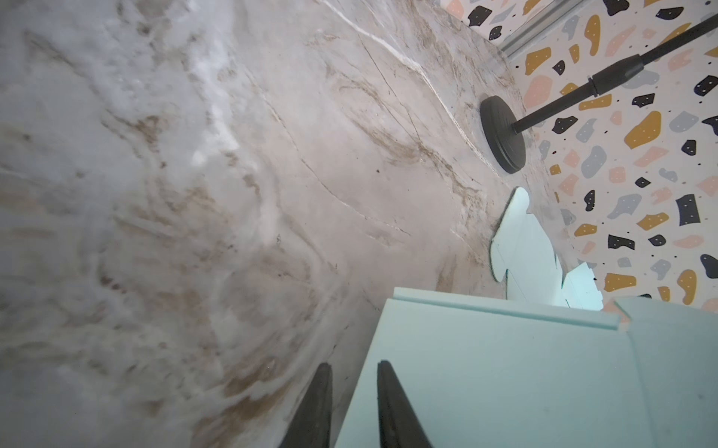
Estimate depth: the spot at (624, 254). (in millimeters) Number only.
542
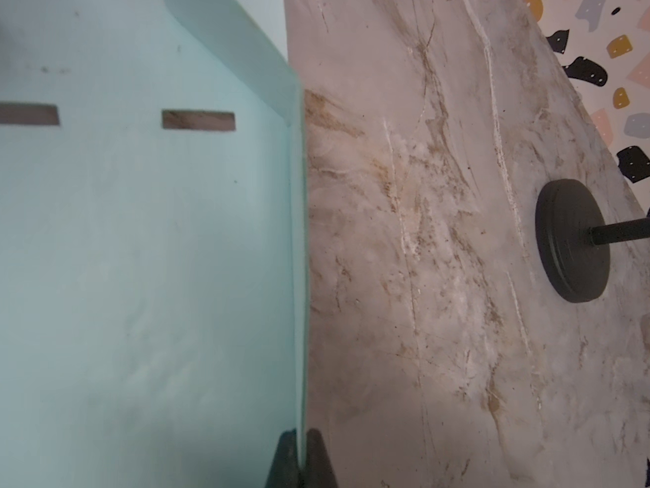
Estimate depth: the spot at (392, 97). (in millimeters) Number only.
242
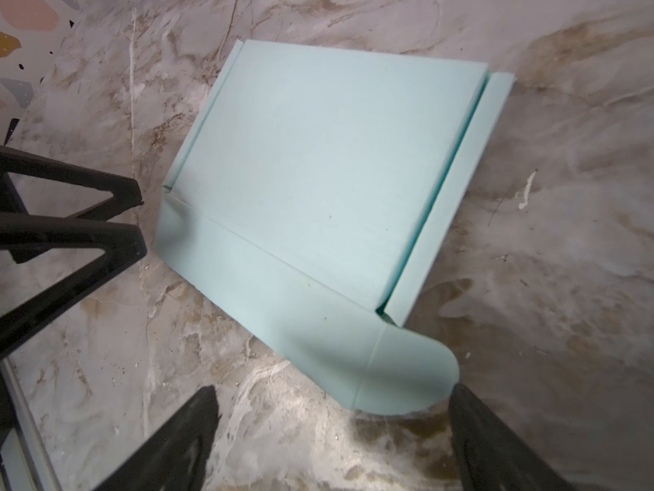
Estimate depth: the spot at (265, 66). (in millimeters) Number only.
157
